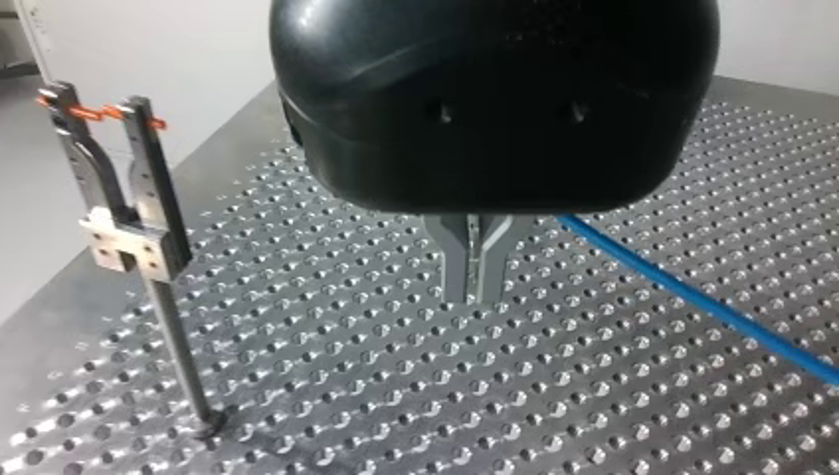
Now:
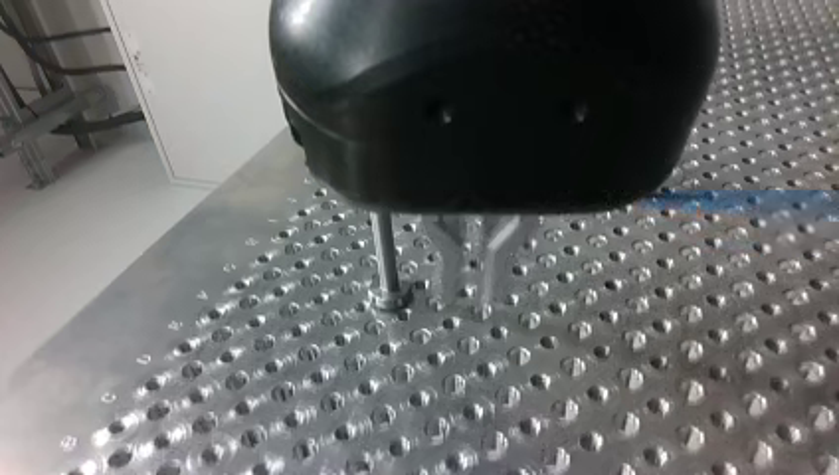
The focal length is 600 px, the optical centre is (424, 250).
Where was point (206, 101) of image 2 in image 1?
[108, 68]
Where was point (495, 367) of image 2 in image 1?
out of view
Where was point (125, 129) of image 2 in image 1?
[21, 81]
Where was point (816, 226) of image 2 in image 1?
[589, 368]
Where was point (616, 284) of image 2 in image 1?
[406, 421]
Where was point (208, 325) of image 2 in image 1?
[18, 449]
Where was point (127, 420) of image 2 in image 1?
out of view
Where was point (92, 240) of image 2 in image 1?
out of view
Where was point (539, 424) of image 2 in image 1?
out of view
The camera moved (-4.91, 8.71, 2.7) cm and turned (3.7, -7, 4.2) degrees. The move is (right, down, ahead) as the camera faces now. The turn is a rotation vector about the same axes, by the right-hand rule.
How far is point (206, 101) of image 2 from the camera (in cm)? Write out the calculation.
Match in image 1: (108, 68)
Lens distortion: small
Corrected for the turn = (108, 68) rotated by (-3.7, 7, -4.2) degrees = (190, 137)
Disparity in y = 137 - 101 = 36 px
Pixels from centre = 137 - 250 = -113 px
Depth = (focal length * move down - pixels from centre * move ahead) / disparity = (600 * 8.71 - (-113) * 2.7) / 36 = (5226 - (-305.1)) / 36 = 5531.1 / 36 = 153.6 cm
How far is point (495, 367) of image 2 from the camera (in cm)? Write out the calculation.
Match in image 1: out of view, so can't triangulate
Depth by eye: about 22.7 cm
